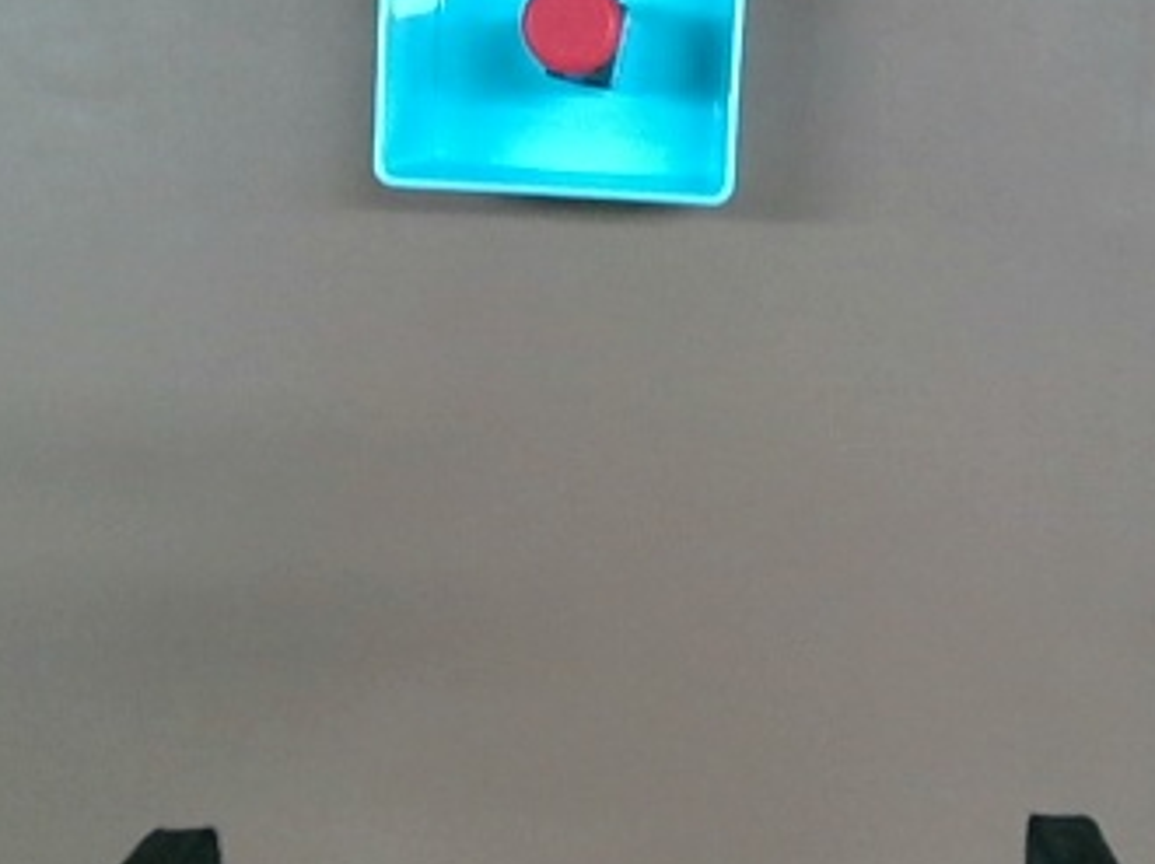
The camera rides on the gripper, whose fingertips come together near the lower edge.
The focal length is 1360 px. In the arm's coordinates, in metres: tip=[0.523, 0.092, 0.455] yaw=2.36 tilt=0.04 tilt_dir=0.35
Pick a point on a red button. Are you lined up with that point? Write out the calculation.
Red button: pixel (572, 26)
Spot straight below the gripper: (715, 349)
Offset right in the image ~ -0.050 m
Offset up in the image ~ 0.137 m
Image right, in the arm's axes = (cos(yaw), sin(yaw)) = (cos(2.36), sin(2.36)) = (-0.710, 0.704)
Image up, in the arm's axes = (-sin(yaw), cos(yaw)) = (-0.704, -0.710)
Move = offset right * image right + offset up * image up = -0.050 * (-0.710, 0.704) + 0.137 * (-0.704, -0.710) = (-0.061, -0.132) m
New position = tip + move = (0.523, 0.092) + (-0.061, -0.132) = (0.462, -0.040) m
Length of the move = sqrt((-0.061)**2 + (-0.132)**2) = 0.145 m
Lined up (within 0.02 m)? 0.145 >= 0.02, so no
